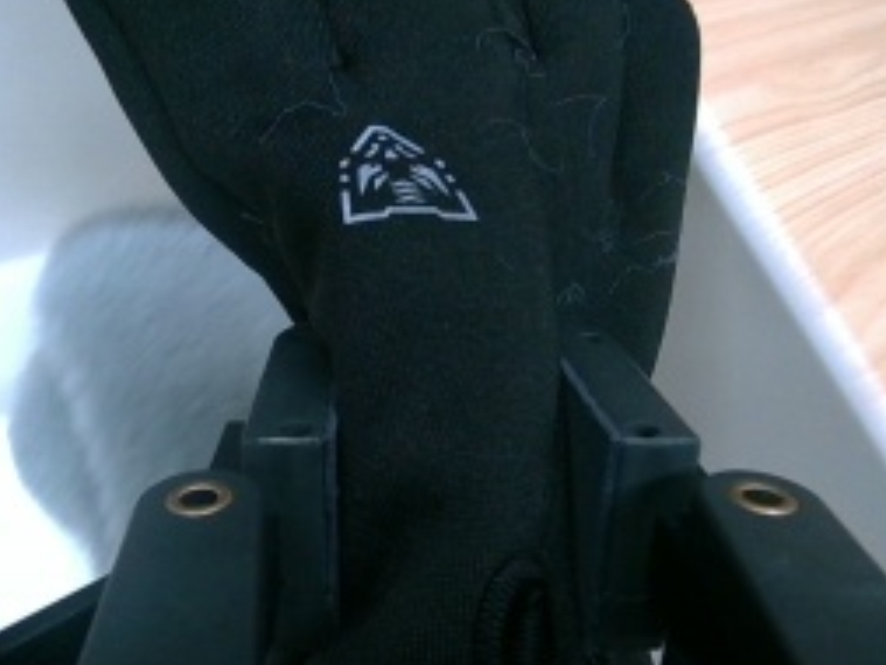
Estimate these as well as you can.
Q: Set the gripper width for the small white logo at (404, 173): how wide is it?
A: 1.4 cm
